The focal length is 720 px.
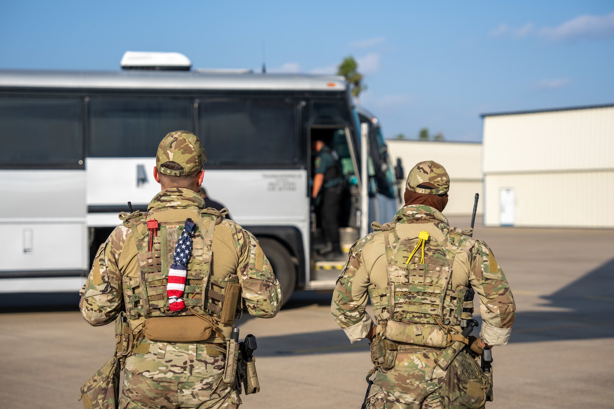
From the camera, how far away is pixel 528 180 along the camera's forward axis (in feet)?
141

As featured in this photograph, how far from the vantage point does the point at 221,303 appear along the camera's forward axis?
313cm

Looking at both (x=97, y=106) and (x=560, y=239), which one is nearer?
(x=97, y=106)

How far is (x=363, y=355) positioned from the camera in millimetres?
7930

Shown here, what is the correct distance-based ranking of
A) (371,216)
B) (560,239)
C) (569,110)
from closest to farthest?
(371,216)
(560,239)
(569,110)

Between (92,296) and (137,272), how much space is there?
23cm

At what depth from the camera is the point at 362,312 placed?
368cm

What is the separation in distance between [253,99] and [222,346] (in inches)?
316

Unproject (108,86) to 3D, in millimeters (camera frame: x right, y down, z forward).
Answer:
(-2927, -1742, 10602)

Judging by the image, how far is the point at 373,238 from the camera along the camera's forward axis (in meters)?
3.62

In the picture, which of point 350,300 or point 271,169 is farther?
point 271,169

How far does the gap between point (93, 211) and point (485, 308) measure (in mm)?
7854

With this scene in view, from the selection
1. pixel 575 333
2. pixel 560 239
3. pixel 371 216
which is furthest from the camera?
pixel 560 239

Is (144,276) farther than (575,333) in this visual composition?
No

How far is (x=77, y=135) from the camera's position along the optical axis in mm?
10469

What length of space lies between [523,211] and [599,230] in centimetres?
508

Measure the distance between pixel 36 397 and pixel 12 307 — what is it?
6.55 m

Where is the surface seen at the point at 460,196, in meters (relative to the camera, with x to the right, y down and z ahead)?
(13.81, -0.73, 64.75)

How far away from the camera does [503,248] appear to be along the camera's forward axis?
26.1m

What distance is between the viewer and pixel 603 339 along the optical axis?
8.92 meters

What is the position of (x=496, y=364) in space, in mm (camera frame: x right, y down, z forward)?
(1997, 1686, 7566)

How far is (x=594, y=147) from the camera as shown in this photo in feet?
131

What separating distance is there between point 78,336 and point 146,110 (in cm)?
348
